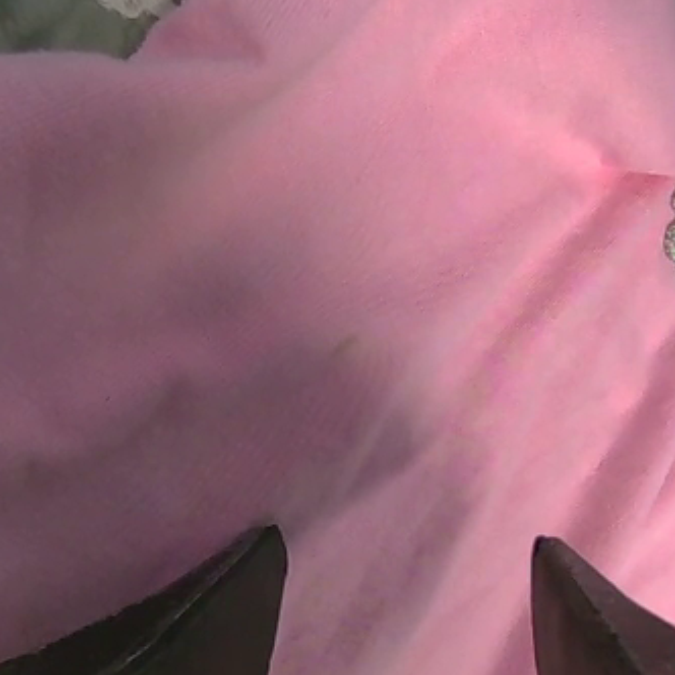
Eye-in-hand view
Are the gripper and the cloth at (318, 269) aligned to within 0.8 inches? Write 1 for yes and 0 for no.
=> 0
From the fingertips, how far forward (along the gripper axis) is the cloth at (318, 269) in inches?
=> Around 1.4 inches.
